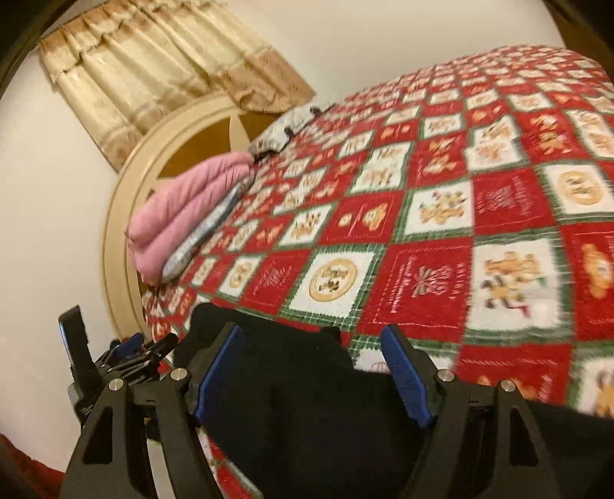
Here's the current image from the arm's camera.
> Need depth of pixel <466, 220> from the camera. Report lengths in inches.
Maybe 7.2 inches.
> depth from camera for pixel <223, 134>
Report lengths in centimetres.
Estimated at 113.4 centimetres.
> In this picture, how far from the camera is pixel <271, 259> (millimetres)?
Estimated at 344 millimetres.
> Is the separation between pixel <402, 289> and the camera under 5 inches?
No.
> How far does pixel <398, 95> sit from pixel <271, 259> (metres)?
0.684 metres or so.
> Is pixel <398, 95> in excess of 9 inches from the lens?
Yes.
